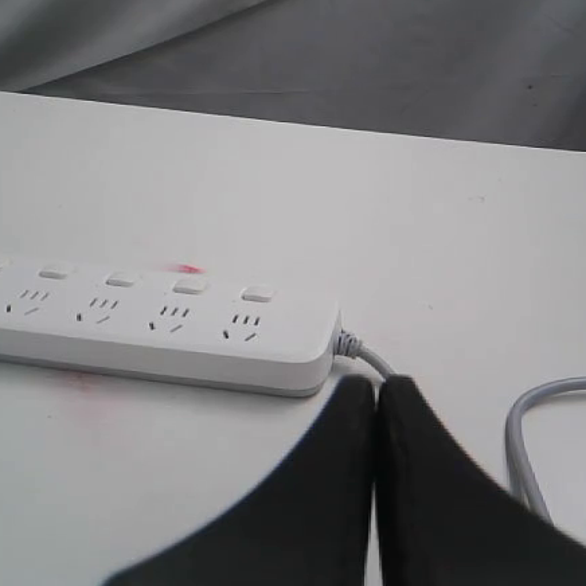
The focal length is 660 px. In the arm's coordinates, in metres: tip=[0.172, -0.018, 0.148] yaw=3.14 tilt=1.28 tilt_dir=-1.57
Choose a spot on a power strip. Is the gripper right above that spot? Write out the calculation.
Power strip: pixel (196, 329)
Where the gripper would land: below the image
Error right in the image ~ -0.092 m
Error up in the image ~ 0.206 m
Image right, in the arm's axes = (cos(yaw), sin(yaw)) = (cos(3.14), sin(3.14)) = (-1.000, 0.002)
Image up, in the arm's axes = (-sin(yaw), cos(yaw)) = (-0.002, -1.000)
Move = error right * image right + error up * image up = -0.092 * (-1.000, 0.002) + 0.206 * (-0.002, -1.000) = (0.092, -0.206) m
Goal = tip + move = (0.172, -0.018) + (0.092, -0.206) = (0.264, -0.224) m
Length of the move = sqrt(0.092**2 + (-0.206)**2) = 0.226 m
Lined up (within 0.02 m)? 0.226 >= 0.02, so no
